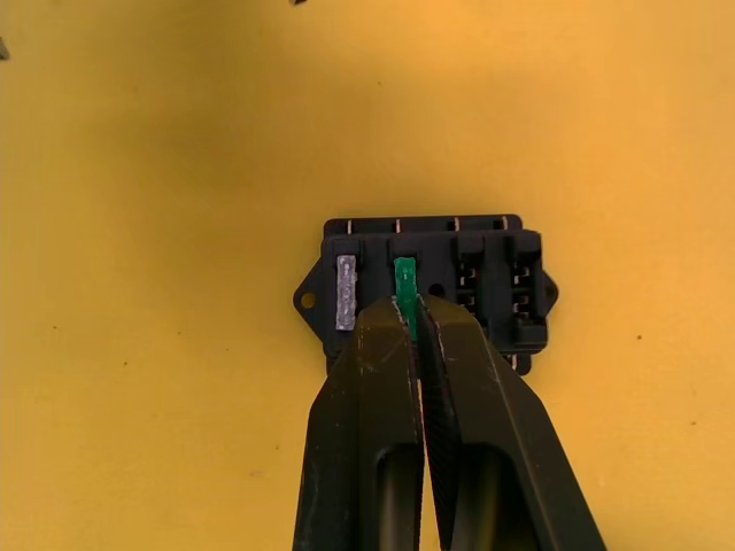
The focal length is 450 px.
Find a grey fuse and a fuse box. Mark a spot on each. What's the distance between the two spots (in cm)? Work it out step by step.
Grey fuse: pixel (345, 293), depth ≈ 12.2 cm
Fuse box: pixel (481, 281), depth ≈ 12.6 cm
Difference across the image ≈ 3.8 cm
Depth difference = 12.6 - 12.2 = 0.4 cm
Straight-line distance = √(difference across the image² + depth difference²) = √(3.8² + 0.4²) = 3.8 cm
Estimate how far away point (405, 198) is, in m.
0.153
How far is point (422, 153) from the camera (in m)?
0.154
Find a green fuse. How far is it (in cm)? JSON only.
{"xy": [403, 279], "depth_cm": 10.6}
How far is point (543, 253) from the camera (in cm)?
15.0
